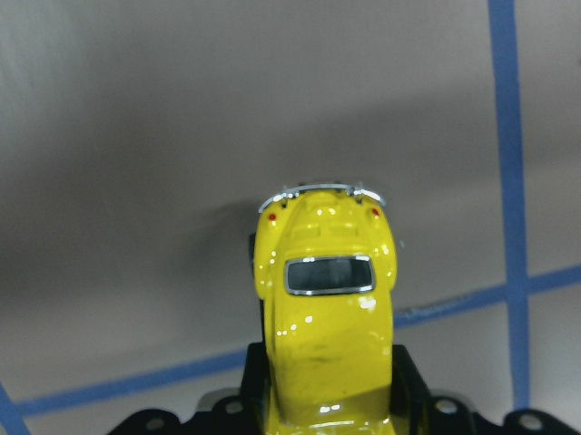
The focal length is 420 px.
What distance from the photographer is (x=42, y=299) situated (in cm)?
18.8

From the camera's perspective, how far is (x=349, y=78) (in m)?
0.157

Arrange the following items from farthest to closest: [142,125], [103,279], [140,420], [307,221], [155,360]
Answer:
1. [155,360]
2. [103,279]
3. [142,125]
4. [307,221]
5. [140,420]

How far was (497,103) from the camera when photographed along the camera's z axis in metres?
0.167

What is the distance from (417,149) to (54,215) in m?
0.151

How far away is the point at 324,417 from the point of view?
12.9cm

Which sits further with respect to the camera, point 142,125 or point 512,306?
point 512,306

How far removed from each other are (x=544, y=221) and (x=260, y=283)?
5.45 inches

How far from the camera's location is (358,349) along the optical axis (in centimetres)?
12.7

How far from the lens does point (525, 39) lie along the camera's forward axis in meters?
0.157

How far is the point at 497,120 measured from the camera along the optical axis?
0.557 feet

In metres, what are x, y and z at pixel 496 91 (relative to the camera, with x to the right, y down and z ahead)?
(0.079, -0.049, 0.165)

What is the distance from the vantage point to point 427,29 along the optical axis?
15.2cm

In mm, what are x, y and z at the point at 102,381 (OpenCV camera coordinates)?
(-97, 83, 210)

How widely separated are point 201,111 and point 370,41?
6.7 cm

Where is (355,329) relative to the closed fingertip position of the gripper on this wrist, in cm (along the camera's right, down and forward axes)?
(0.7, -2.4, -3.3)

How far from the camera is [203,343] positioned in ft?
0.676

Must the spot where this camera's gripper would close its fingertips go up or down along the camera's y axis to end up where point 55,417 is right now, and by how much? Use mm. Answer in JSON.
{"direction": "down", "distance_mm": 46}

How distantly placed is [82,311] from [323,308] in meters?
0.125

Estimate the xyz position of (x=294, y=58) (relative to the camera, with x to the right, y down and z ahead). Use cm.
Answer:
(0.0, -5.7, 15.2)

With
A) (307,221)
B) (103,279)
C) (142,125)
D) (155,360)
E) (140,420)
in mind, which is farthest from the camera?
(155,360)

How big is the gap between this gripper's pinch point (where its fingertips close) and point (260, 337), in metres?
0.056

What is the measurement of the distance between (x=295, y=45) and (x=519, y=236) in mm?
134

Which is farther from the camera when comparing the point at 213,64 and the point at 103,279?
the point at 103,279

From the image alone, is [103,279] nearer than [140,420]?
No

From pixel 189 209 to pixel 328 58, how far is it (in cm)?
8.1

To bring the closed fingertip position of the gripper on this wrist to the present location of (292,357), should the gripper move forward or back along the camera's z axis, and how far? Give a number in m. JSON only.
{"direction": "back", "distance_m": 0.033}
